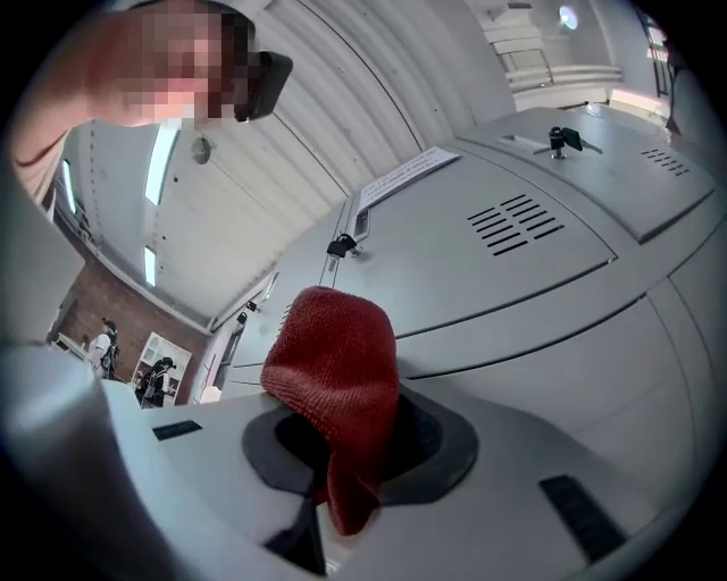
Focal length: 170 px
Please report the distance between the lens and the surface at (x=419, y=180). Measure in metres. 0.26 metres
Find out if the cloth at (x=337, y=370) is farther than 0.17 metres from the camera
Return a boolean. False
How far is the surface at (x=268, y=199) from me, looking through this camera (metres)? 1.42 metres
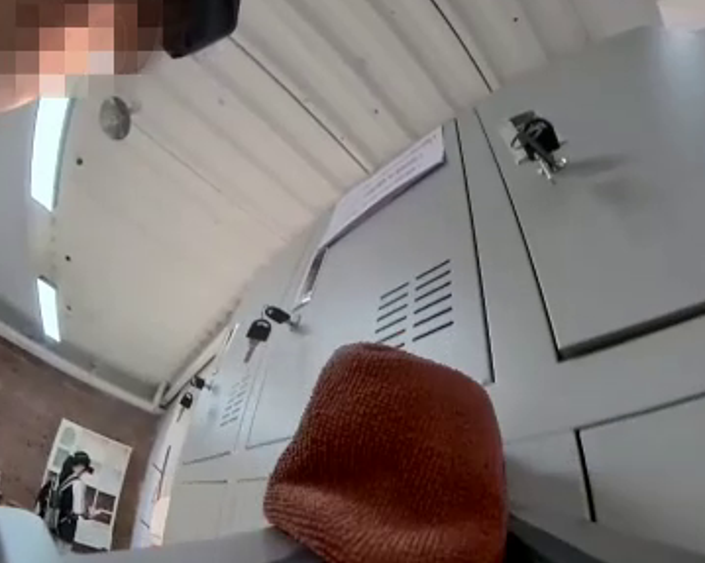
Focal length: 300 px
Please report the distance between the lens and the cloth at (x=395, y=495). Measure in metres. 0.06 metres
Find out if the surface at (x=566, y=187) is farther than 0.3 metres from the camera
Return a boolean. False
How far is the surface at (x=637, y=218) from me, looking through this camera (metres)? 0.10 metres
